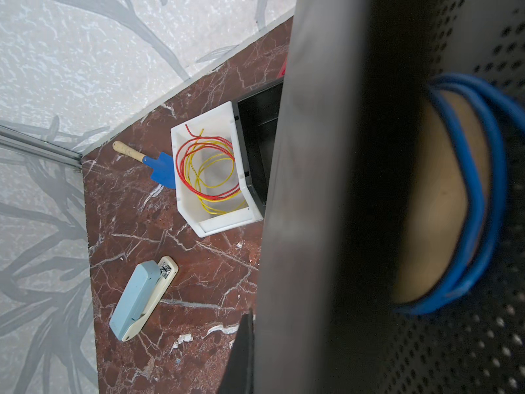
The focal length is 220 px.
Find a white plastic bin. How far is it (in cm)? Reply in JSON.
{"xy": [219, 225], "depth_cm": 37.1}
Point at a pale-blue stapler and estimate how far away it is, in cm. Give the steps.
Position in the image: (141, 300)
Opposite edges: (125, 286), (156, 305)
Size in pixels = √((156 - 125)² + (305 - 286)²) = 36 px
Real size ≈ 6.9 cm
Depth = focal length · real size / size in pixels = 220 · 6.9 / 36 = 42.2 cm
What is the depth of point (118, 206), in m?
0.511
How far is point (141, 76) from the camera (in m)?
0.496
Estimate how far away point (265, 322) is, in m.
0.074
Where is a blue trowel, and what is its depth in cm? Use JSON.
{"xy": [161, 167], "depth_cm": 47.6}
